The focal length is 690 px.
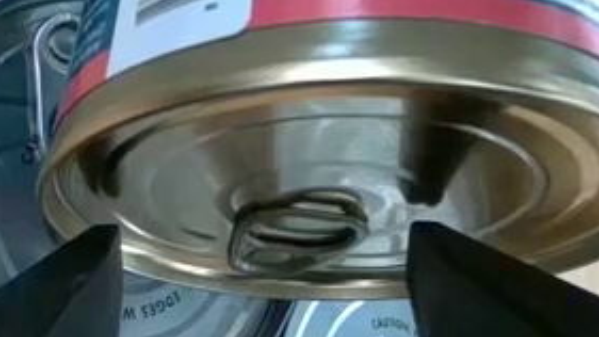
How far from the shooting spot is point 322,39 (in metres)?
0.074

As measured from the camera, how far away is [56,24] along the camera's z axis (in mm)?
121

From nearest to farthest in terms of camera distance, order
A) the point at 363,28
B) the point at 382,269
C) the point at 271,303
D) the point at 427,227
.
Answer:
1. the point at 363,28
2. the point at 427,227
3. the point at 382,269
4. the point at 271,303

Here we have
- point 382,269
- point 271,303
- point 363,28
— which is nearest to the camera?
point 363,28

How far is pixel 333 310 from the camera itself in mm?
163

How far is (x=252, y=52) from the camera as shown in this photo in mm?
75

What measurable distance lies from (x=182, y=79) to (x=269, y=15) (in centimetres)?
1.2

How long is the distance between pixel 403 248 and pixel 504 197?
2.4 centimetres

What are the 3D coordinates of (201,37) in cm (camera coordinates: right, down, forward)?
(-1.1, -1.5, 7.8)

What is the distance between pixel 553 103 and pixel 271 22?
30 mm

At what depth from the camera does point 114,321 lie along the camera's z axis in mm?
97

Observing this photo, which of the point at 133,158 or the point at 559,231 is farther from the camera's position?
the point at 559,231

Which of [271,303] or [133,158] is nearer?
[133,158]

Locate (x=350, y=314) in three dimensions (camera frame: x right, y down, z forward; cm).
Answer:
(1.1, 3.4, 16.7)

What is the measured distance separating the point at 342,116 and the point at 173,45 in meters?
0.021

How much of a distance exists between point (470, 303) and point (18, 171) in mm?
78

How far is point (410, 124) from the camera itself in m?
0.083

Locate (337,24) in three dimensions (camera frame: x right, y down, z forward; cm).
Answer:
(0.4, -1.5, 7.5)

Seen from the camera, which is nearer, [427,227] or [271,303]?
[427,227]

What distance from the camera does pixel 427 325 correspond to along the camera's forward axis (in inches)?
4.06

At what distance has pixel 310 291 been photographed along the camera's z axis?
131mm

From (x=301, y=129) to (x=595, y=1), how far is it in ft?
0.125

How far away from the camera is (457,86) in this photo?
73mm
